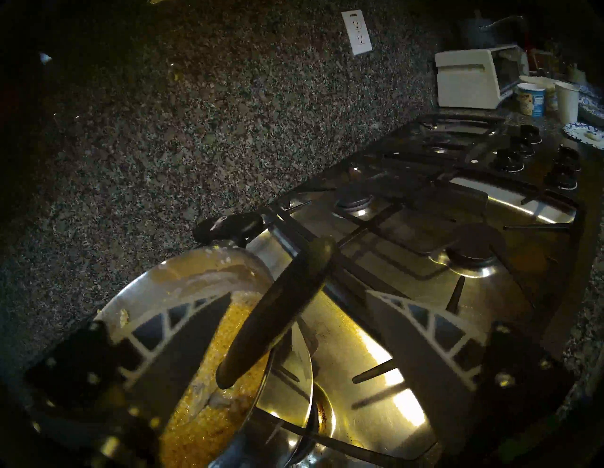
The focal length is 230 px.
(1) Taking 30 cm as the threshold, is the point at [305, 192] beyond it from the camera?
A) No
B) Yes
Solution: B)
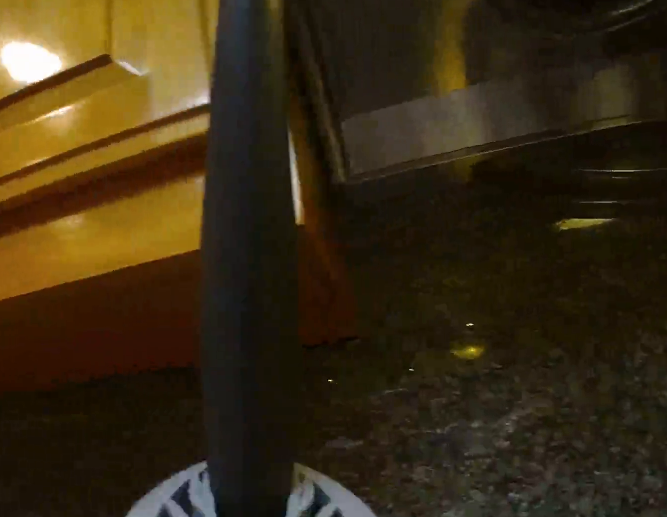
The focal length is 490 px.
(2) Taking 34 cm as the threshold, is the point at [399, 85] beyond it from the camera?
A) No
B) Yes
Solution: B)
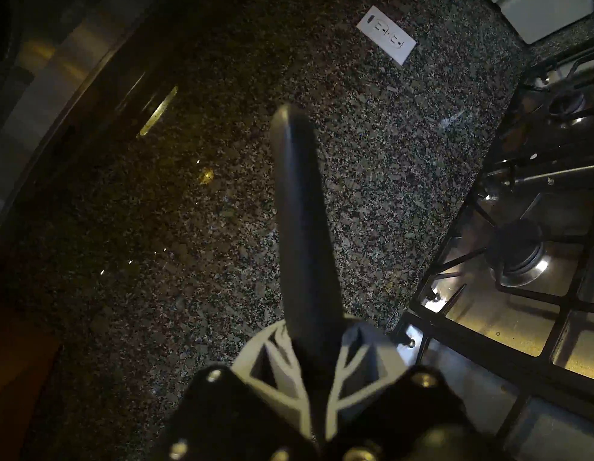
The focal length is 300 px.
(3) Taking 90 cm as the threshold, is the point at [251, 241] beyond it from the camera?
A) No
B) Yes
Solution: A)
